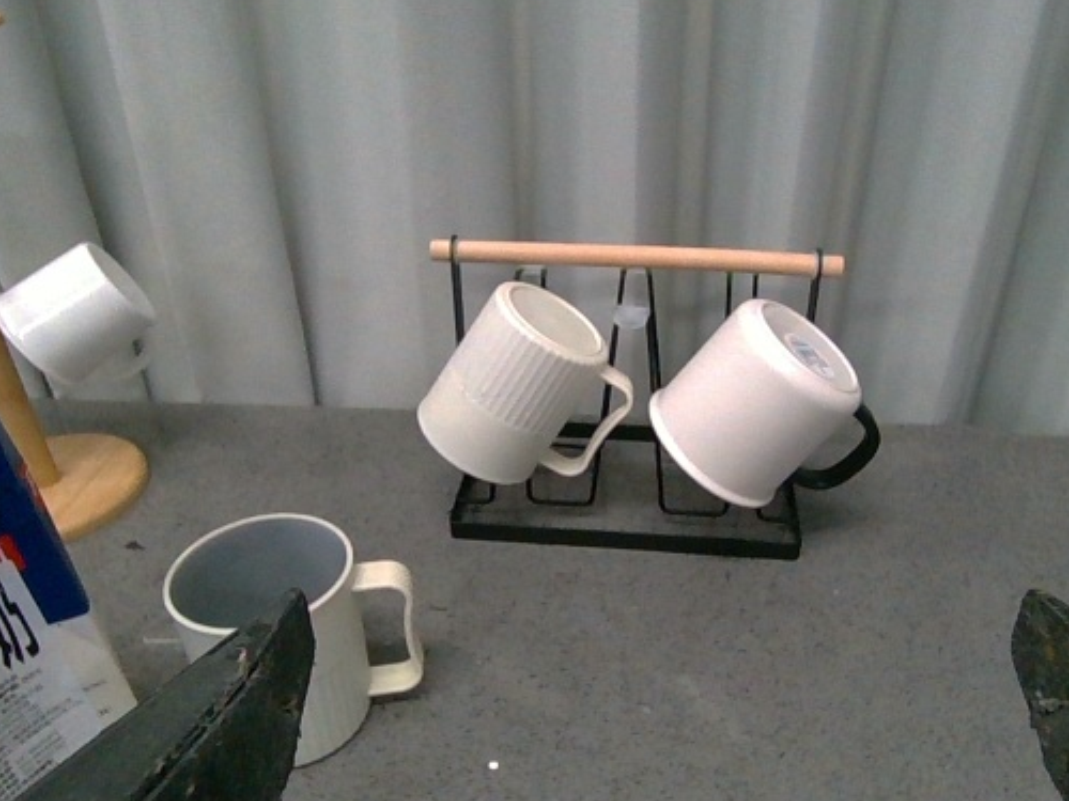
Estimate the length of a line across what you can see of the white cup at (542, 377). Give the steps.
True size: about 11.6 cm
Edges: (475, 476), (585, 316)
Size in the image = sqrt((585 - 475)^2 + (476 - 316)^2) = 194 px
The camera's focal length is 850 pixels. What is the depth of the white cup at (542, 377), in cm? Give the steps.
Depth = focal length * true size / size in the image = 850 * 11.6 / 194 = 50.8 cm
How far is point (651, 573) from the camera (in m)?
0.529
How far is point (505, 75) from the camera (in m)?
0.587
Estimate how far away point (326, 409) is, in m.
0.705
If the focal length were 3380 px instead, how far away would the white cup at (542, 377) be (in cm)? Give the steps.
Depth = focal length * true size / size in the image = 3380 * 11.6 / 194 = 202.1 cm
